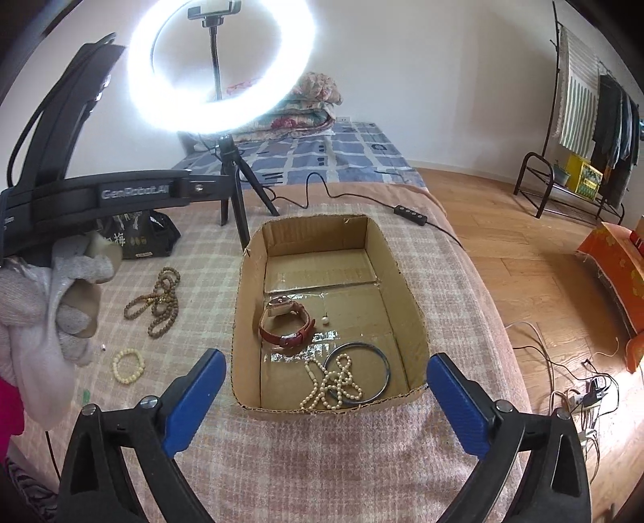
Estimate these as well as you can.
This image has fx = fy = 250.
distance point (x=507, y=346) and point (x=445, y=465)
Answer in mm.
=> 191
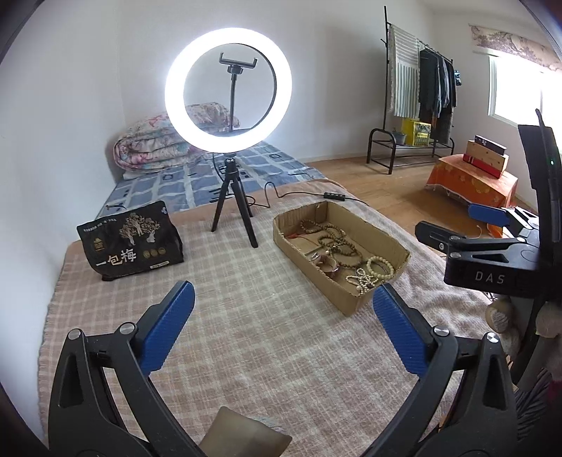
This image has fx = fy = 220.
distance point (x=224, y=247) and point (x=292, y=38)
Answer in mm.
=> 1808
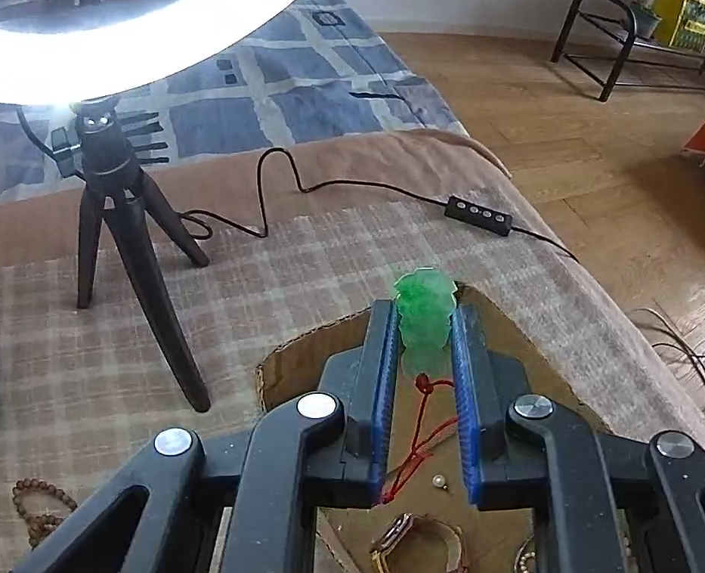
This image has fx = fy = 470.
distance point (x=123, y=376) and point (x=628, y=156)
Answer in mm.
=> 1449
